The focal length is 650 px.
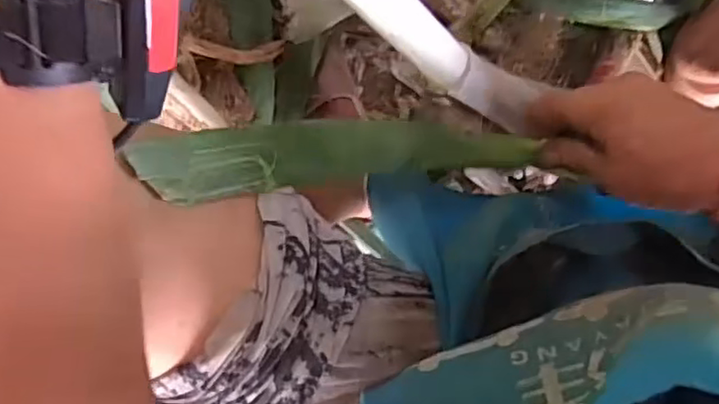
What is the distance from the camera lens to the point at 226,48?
637 mm

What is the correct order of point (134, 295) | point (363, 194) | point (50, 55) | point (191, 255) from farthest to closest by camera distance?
point (363, 194) → point (191, 255) → point (134, 295) → point (50, 55)

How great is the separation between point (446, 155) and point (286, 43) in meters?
0.32

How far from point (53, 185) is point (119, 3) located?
0.07 meters

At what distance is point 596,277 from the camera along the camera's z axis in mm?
442

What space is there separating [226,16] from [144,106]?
0.40m

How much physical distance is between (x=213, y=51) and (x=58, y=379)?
44.9 cm

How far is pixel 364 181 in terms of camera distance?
2.092 ft

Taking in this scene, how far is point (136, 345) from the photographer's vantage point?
0.28 meters

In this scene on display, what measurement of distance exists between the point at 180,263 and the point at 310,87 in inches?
14.89

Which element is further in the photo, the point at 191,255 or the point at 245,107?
the point at 245,107

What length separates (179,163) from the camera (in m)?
0.32

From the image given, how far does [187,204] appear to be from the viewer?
1.064 ft

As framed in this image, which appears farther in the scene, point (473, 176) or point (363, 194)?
point (473, 176)

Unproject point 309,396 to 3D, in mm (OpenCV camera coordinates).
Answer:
(-27, 105, 356)

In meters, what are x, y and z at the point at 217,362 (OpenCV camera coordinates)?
(-0.071, 0.080, 0.326)

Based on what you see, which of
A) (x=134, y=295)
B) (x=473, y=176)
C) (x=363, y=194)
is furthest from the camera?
(x=473, y=176)

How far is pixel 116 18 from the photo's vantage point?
0.825ft

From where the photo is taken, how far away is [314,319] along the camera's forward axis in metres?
0.36

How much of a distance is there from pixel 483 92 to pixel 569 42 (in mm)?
385

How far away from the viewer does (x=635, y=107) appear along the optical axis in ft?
1.18

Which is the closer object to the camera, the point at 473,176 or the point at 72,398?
the point at 72,398

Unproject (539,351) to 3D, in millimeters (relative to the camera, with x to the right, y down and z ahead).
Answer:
(85, 71, 309)
